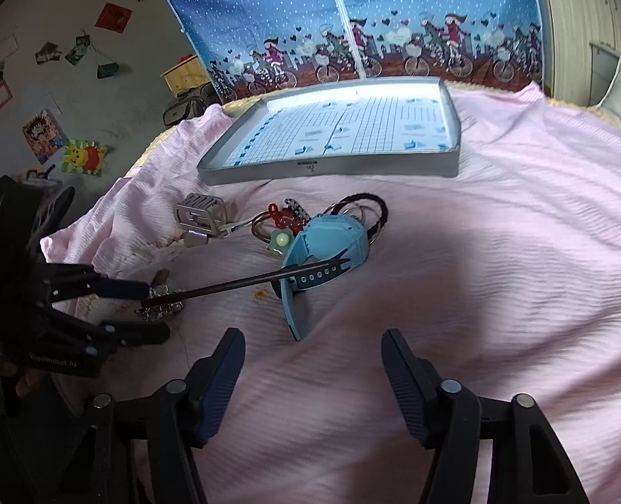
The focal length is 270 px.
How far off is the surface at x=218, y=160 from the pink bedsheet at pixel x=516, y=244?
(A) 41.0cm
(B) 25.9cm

A

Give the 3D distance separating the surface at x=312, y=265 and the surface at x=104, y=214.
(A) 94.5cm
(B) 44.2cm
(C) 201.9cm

B

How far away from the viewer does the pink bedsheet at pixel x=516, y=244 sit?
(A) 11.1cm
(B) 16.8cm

B

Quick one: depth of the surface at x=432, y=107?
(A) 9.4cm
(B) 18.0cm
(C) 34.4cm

C

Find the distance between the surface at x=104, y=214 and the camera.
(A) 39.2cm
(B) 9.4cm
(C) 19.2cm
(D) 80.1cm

A

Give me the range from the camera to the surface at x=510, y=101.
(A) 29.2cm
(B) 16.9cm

A

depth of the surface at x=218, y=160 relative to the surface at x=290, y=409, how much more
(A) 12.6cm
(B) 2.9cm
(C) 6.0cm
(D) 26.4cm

D

